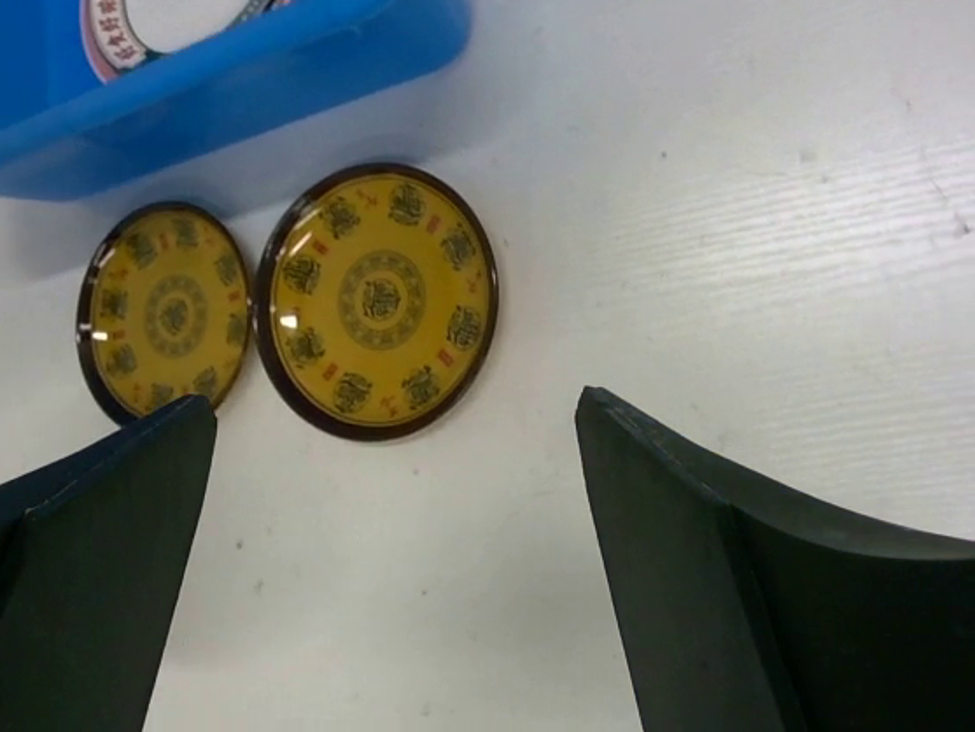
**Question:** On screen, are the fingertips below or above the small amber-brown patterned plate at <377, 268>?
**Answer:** Below

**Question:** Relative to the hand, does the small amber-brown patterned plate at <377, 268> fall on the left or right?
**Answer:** Left

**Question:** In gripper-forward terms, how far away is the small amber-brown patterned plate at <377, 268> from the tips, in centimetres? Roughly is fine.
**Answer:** 19 cm

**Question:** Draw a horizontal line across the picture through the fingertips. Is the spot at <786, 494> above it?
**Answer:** No

